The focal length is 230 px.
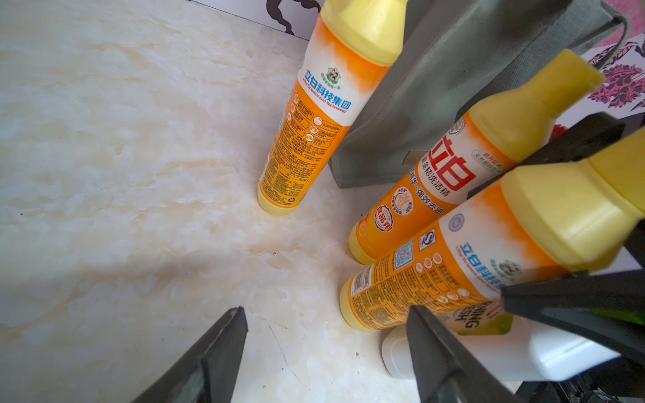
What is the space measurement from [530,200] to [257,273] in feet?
0.694

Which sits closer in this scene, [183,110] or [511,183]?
[511,183]

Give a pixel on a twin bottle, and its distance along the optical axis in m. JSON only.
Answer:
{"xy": [447, 188], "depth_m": 0.175}

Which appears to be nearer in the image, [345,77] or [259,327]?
[345,77]

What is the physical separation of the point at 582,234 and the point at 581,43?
18.3cm

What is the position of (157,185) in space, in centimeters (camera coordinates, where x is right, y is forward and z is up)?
(-16.6, 22.2, 0.7)

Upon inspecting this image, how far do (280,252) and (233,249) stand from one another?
4.7 centimetres

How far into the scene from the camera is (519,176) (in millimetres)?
112

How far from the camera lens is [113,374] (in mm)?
149

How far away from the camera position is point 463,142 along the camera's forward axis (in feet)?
0.529

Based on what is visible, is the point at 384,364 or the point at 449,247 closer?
the point at 449,247

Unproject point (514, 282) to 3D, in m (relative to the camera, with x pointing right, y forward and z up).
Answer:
(0.096, 0.114, -0.043)

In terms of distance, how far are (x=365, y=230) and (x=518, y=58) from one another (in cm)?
19.8

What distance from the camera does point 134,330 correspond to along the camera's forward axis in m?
0.164

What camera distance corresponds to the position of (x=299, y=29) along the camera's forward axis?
580mm

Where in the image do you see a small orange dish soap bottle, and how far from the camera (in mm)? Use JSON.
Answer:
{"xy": [454, 264], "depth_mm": 131}

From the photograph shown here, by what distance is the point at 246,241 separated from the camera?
0.763 feet

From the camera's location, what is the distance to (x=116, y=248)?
18.4cm

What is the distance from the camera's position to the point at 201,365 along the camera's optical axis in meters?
0.064
